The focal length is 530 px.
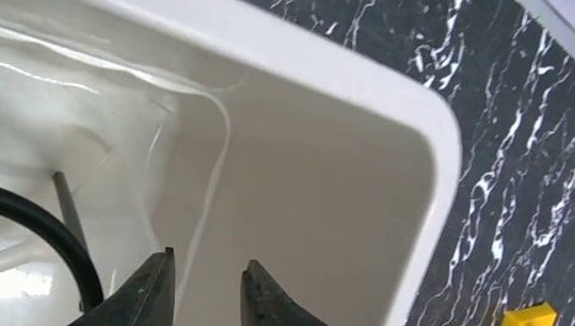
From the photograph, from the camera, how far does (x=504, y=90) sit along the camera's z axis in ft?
1.453

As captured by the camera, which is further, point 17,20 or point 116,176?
point 116,176

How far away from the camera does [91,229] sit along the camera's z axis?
9.84 inches

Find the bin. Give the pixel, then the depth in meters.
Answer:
[342, 148], 0.182 meters

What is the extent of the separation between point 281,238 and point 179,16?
0.391 ft

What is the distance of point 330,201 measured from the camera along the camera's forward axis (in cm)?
19.0

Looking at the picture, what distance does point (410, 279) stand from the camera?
169mm

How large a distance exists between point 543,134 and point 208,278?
0.377 metres

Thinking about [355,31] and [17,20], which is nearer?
[17,20]

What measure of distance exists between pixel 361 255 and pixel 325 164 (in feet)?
0.113

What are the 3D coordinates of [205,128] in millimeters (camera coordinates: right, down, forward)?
(-39, -16, 245)

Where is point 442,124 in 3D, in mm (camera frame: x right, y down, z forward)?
(43, -10, 159)

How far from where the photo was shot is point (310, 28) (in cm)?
30.8

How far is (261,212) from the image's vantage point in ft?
0.703

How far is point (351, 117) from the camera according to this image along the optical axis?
149mm

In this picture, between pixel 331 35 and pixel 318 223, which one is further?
pixel 331 35

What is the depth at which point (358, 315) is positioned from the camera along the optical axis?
17.4cm

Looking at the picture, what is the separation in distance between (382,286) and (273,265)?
4.9cm
